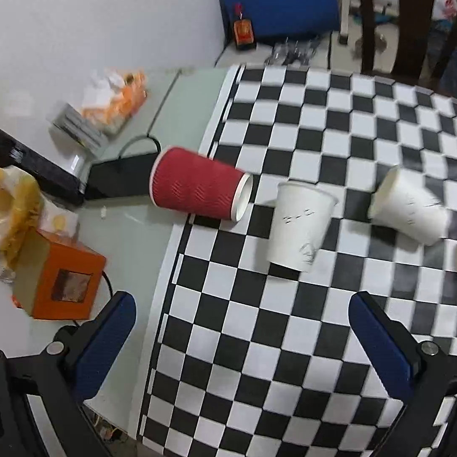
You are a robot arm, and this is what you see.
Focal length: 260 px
- To reach the black bar starting at the white paper cup @ (298, 227), which would be the wrong way to move in the image, right or left?
(A) right (B) left
- A
- If the wrist camera rolled 180 degrees about its lens axis, on which side of the white paper cup @ (298, 227) would the red ribbed cup @ (199, 183) appear, right or left?
(A) left (B) right
- B
- Would a hand coming straight in from the left edge of the frame pass the black bar's horizontal position before reaching the red ribbed cup @ (199, 183)'s?
(A) no (B) yes
- B
